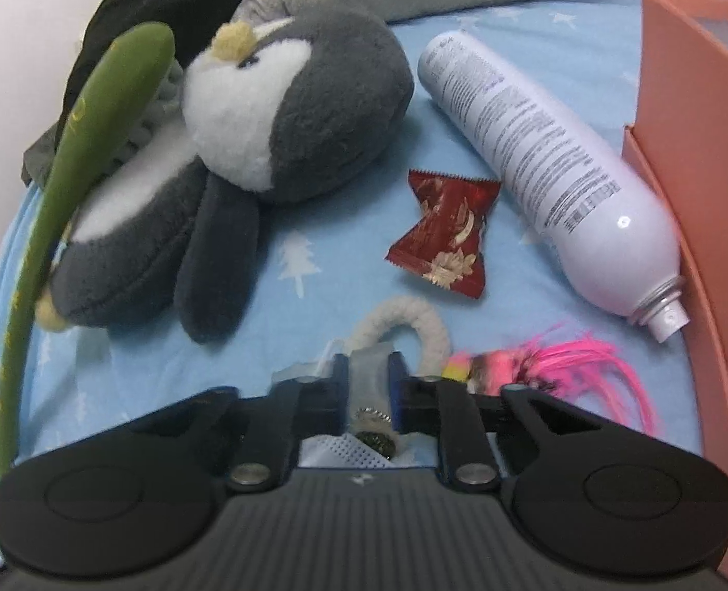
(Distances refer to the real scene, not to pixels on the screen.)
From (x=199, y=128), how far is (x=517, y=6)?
34.5 cm

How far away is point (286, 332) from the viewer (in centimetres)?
21.2

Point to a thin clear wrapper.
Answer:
(366, 373)

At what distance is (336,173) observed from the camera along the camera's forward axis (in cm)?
21.5

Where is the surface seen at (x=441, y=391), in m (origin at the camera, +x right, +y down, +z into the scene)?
(0.019, 0.024, 0.093)

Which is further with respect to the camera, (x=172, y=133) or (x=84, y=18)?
(x=84, y=18)

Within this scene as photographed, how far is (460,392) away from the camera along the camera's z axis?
3.59 inches

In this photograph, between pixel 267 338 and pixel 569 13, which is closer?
pixel 267 338

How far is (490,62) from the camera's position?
0.626 ft

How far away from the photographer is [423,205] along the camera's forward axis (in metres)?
0.20

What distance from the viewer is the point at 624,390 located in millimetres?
139

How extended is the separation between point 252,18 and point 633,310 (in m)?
0.43

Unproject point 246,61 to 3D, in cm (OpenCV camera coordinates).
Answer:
(-6.9, -13.6, 18.7)

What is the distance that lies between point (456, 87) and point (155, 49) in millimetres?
184

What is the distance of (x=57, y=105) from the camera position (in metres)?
1.09

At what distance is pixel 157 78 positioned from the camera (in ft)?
0.56

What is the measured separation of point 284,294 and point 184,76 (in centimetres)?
15.3
